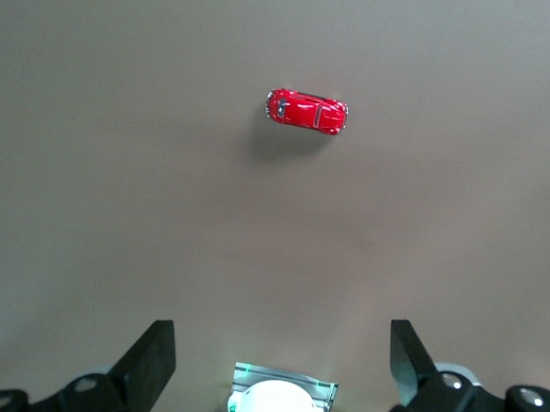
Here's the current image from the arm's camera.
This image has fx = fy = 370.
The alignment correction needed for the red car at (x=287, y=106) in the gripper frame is 0.6 inches to the left and 5.6 inches up.
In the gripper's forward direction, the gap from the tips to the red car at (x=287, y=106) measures 13.2 inches.
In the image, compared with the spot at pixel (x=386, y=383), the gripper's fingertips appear higher.
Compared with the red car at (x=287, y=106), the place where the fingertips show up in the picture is lower.
